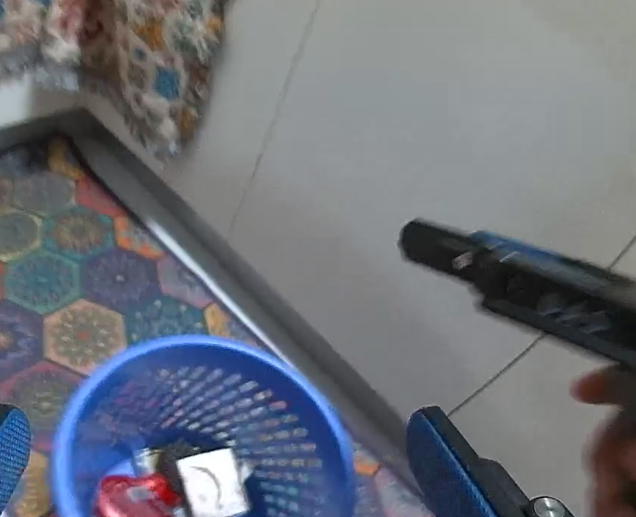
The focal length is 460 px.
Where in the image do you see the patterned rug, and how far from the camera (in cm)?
[39, 263], 66.8 cm

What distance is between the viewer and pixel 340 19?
0.469m

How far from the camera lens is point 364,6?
44.8 centimetres

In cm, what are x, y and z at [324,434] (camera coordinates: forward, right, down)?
(37.0, 0.9, 14.5)

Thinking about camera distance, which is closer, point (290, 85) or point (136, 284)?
point (290, 85)

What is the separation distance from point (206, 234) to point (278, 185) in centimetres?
18.6

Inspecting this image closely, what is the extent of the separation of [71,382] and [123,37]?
1.667 ft

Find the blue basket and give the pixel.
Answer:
(295, 509)

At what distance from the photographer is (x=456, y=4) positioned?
0.391 meters

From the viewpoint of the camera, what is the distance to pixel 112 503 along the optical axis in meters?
0.409

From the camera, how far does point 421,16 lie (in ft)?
1.367

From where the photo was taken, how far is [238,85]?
23.08 inches

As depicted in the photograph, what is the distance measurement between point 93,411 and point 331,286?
340 mm

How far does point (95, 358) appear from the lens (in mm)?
605

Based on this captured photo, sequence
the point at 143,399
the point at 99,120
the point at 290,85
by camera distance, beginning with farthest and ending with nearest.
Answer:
the point at 99,120 → the point at 290,85 → the point at 143,399

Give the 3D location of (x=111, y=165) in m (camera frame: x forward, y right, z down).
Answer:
(0.849, -0.402, -0.190)

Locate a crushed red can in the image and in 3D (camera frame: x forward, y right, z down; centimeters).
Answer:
[133,500], at (42.0, -18.6, 26.0)

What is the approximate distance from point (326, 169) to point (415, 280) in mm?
166

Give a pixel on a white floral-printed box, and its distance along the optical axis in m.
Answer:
(212,481), 0.450 m

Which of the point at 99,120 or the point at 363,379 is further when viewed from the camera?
the point at 99,120

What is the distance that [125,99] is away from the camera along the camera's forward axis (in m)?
0.662
